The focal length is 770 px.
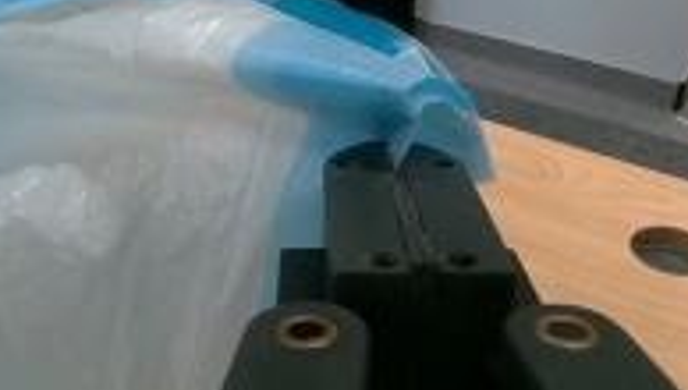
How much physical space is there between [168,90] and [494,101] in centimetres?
188.6

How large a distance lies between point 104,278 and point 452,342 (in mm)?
76

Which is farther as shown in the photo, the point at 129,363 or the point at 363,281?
the point at 129,363

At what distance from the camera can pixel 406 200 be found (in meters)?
0.100

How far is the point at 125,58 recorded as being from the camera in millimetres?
148

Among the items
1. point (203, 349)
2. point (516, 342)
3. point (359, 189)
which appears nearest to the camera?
point (516, 342)

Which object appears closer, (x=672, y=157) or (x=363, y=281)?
(x=363, y=281)

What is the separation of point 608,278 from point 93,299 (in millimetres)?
402

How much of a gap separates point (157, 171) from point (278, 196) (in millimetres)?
25

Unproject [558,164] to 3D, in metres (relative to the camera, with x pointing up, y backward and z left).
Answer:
(0.023, -0.582, -0.160)

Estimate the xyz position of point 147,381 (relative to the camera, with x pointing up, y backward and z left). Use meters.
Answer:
(-0.032, -0.134, 0.034)

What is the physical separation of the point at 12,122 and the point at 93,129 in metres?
0.021

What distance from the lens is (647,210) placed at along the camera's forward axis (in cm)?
53.3

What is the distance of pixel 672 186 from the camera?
0.556 meters

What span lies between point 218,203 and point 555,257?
1.300ft

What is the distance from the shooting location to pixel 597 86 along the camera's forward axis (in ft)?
6.395

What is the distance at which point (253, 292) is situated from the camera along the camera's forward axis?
0.130 meters

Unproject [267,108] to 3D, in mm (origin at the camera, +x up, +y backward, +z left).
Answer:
(16, -140, 14)

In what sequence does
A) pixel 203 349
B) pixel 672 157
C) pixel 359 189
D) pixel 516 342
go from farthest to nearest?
pixel 672 157 > pixel 203 349 > pixel 359 189 > pixel 516 342

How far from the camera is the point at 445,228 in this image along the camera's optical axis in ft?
0.295

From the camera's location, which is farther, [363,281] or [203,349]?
[203,349]

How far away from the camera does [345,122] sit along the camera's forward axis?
13.7cm

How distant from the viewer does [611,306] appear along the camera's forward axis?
46.0cm
